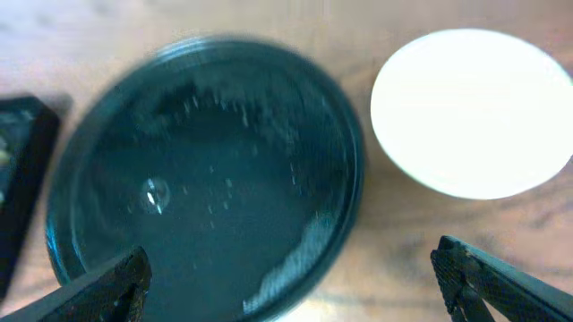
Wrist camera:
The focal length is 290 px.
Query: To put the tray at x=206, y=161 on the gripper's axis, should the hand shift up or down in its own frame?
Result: Down.
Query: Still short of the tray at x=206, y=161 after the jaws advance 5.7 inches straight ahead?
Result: Yes.
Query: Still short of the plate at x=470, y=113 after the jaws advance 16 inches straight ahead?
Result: No.
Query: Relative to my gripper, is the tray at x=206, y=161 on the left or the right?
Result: left
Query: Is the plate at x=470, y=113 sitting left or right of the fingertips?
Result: right
